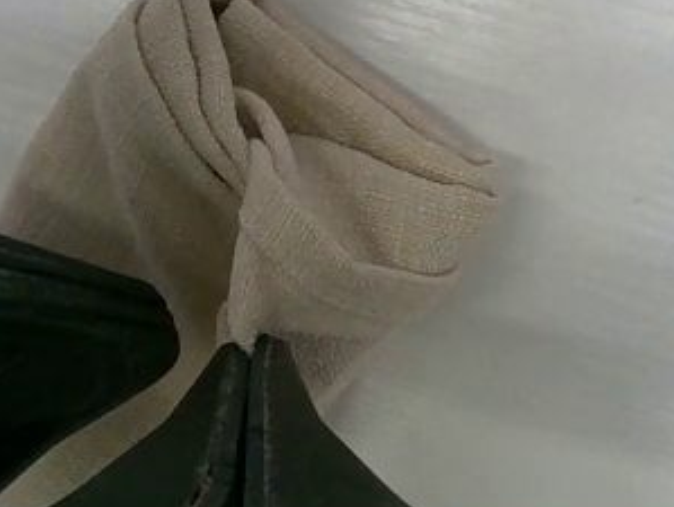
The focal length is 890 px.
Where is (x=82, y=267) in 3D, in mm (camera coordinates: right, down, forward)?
(-43, 2, 149)

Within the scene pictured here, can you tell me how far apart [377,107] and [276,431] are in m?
0.080

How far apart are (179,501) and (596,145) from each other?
11.8 centimetres

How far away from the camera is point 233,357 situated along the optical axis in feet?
0.444

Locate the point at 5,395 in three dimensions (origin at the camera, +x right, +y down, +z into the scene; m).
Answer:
(-0.053, 0.023, 0.139)

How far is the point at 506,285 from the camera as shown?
182mm

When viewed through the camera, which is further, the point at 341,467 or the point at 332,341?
the point at 332,341

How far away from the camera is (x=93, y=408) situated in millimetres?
155

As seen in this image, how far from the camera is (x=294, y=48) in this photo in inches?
6.47

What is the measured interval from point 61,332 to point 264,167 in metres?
0.042

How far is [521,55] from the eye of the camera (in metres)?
0.172

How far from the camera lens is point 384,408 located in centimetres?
19.4

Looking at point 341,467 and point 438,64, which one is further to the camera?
point 438,64

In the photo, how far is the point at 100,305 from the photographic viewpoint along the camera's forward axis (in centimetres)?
14.5

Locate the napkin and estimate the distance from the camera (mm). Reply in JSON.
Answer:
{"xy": [327, 185], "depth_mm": 158}

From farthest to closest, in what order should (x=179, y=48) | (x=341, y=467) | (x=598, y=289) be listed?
(x=598, y=289) → (x=179, y=48) → (x=341, y=467)

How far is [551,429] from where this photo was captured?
0.610 feet

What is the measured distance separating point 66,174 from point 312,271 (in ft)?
0.193
